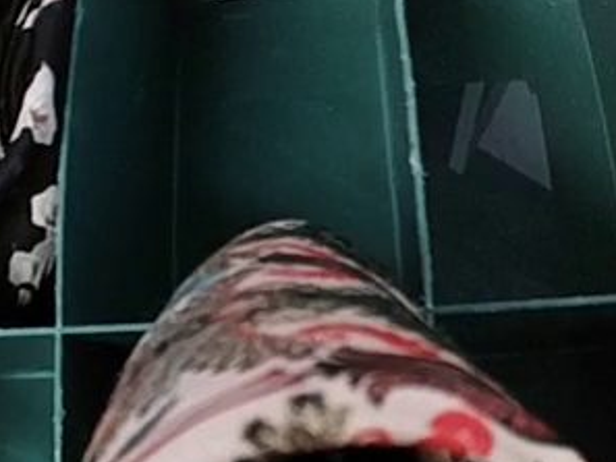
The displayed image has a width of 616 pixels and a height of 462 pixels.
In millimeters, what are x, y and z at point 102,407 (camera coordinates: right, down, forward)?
(-36, 30, 116)

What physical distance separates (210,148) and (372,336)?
0.438 ft

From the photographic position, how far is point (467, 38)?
0.625 ft

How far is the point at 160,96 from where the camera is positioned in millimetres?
177

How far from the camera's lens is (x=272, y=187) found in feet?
0.60

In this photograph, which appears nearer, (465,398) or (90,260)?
(465,398)

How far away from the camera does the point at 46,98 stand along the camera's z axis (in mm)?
116

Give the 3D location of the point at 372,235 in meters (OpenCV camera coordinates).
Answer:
(0.016, 0.001, 0.177)

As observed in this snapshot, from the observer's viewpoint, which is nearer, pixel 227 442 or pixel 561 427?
pixel 227 442

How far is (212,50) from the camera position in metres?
0.20

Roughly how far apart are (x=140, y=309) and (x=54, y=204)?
41mm

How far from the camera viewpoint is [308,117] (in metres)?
0.19

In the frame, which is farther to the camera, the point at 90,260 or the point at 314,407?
the point at 90,260

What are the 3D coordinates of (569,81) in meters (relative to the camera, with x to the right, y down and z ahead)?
(0.072, -0.042, 0.184)

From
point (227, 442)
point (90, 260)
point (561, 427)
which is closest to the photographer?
point (227, 442)

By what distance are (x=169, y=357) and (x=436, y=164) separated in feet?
0.41

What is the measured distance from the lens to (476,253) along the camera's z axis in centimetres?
17.4

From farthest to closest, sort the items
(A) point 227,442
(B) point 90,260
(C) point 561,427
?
(C) point 561,427 → (B) point 90,260 → (A) point 227,442

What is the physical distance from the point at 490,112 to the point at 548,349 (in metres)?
0.06

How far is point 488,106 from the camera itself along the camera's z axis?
18.5 centimetres

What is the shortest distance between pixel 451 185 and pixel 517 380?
0.05 metres

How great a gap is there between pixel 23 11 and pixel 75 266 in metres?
0.07

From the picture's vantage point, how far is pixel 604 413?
159mm
